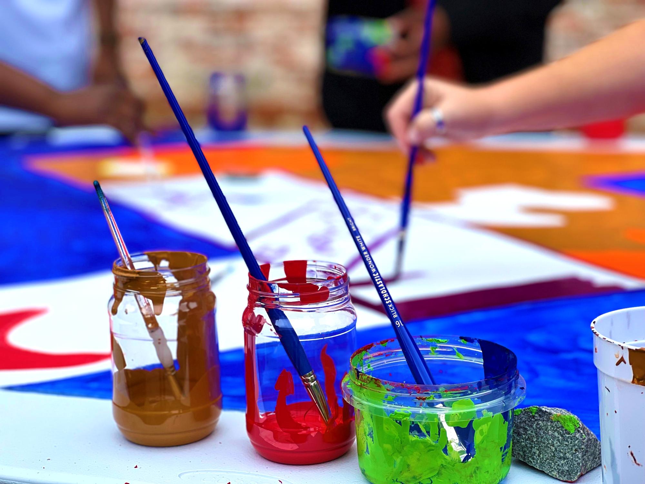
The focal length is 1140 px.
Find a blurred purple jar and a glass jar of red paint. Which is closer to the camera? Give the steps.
Blurred purple jar: pixel (227, 102), depth ≈ 221.7 cm
Glass jar of red paint: pixel (276, 375), depth ≈ 75.9 cm
Comparison: 75.9 < 221.7
Closer to the camera: glass jar of red paint
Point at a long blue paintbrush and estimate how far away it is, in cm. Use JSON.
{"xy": [244, 246], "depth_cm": 73.7}
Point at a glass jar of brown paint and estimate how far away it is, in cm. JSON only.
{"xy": [179, 344], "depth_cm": 78.1}
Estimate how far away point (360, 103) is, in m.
2.593
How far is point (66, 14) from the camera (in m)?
2.406
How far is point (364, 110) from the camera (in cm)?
259.5
